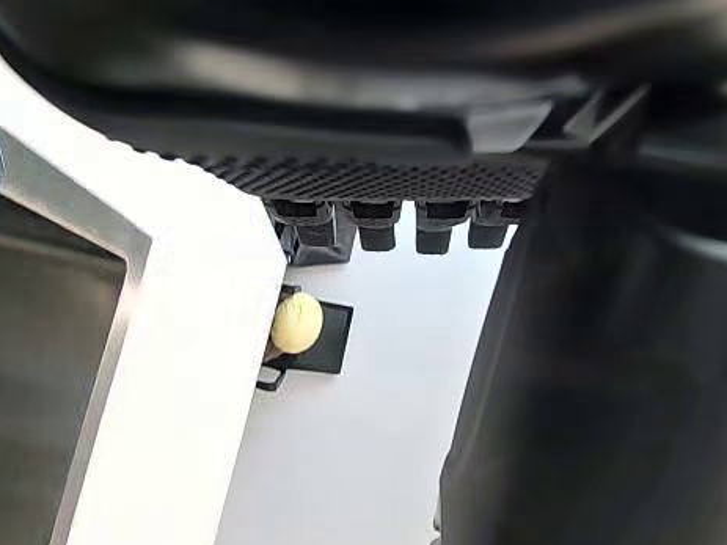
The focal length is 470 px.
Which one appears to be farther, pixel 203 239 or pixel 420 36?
pixel 203 239

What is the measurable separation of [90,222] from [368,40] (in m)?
0.284

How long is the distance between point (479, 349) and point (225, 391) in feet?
2.554

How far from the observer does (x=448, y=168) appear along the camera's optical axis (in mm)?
67

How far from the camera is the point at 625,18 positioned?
0.140ft

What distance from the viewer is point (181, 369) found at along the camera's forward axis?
0.526 metres

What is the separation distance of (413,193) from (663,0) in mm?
45

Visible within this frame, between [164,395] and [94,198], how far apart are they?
10.54 inches

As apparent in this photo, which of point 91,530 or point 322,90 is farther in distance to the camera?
point 91,530

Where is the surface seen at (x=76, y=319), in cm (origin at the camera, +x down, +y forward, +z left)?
(3.0, 29.7, 17.3)

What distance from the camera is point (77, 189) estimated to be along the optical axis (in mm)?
266

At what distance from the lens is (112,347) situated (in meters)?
0.332

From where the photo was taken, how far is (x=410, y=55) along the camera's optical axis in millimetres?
49

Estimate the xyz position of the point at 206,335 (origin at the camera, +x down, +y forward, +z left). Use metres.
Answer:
(0.080, 0.595, 0.194)

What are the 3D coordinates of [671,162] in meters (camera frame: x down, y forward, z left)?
(-0.011, 0.048, -0.032)

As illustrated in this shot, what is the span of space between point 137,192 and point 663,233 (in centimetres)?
34.5

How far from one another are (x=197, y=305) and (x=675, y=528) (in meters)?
0.530

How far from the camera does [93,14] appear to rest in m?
0.051

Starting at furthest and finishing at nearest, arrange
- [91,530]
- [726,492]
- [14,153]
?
[91,530]
[14,153]
[726,492]

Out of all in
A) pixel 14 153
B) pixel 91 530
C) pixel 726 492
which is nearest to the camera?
pixel 726 492

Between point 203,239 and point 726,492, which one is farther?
point 203,239

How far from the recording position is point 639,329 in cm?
4.5

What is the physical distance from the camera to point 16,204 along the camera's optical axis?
0.738 ft
